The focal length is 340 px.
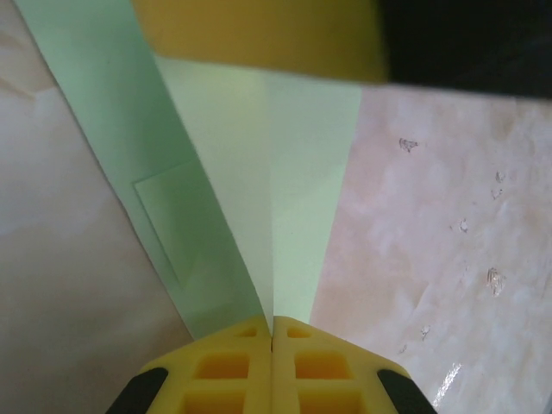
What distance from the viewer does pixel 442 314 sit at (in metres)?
0.155

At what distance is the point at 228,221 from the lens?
99 mm

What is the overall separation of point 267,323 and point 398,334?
0.259 feet

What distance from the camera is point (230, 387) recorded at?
5.9 cm

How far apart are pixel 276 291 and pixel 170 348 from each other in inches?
1.38

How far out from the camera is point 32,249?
74 mm

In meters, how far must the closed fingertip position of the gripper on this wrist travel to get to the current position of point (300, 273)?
0.025

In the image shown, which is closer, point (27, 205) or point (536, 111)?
point (27, 205)

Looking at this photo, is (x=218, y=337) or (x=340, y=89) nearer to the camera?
(x=218, y=337)

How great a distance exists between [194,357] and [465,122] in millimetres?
169

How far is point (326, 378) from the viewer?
73mm

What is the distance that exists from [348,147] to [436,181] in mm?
57

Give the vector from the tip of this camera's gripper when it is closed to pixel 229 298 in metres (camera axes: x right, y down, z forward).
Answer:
(-0.013, -0.008, 0.005)

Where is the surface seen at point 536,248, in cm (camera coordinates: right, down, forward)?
(16.7, 2.4, 21.0)

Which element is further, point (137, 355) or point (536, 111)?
point (536, 111)

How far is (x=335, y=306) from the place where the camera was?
4.76 inches

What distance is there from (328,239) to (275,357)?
58mm

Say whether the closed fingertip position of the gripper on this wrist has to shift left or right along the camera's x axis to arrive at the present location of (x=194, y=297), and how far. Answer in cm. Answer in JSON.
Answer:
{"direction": "left", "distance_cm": 2.2}

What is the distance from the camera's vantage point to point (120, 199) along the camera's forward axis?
8.4 centimetres

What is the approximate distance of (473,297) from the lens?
16.9 centimetres

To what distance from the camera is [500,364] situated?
0.182 meters

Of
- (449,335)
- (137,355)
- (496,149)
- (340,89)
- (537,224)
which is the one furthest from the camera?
(537,224)

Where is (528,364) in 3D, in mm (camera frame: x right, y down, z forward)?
(153, 92, 199)

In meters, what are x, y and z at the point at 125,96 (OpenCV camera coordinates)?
(-0.036, -0.028, 0.084)

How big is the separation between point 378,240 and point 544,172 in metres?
0.165

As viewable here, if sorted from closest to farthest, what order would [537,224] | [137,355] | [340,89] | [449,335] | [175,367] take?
1. [175,367]
2. [137,355]
3. [340,89]
4. [449,335]
5. [537,224]

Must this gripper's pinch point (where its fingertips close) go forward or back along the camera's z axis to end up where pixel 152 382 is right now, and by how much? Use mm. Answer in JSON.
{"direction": "back", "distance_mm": 34}
